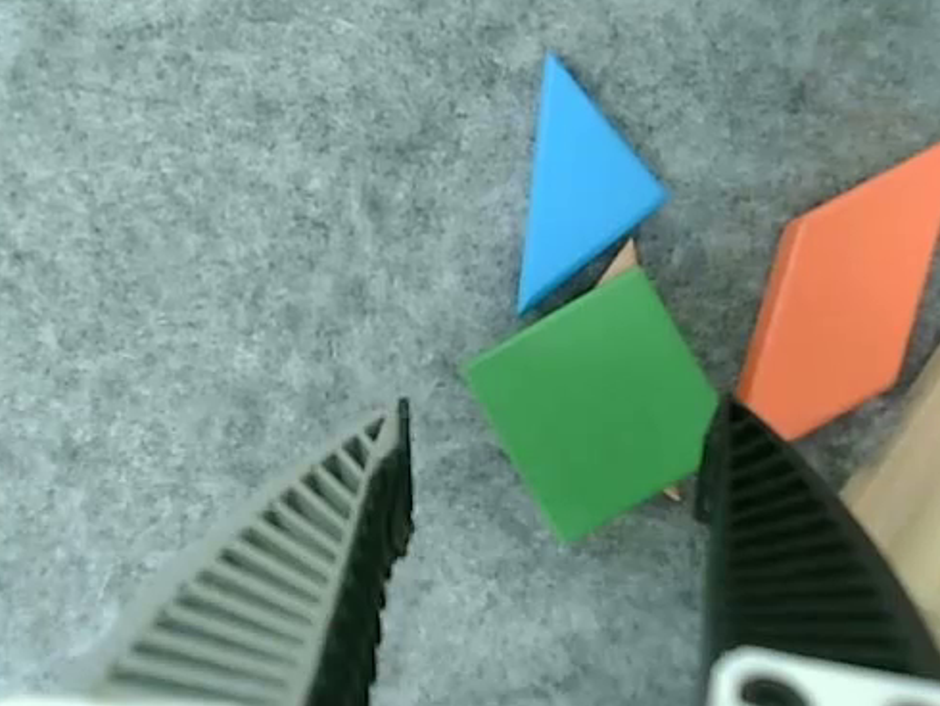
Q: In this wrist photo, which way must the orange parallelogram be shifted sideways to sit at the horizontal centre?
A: Left.
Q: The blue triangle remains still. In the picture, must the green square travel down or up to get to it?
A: Up.
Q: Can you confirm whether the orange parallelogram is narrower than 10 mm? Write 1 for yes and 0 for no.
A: 0
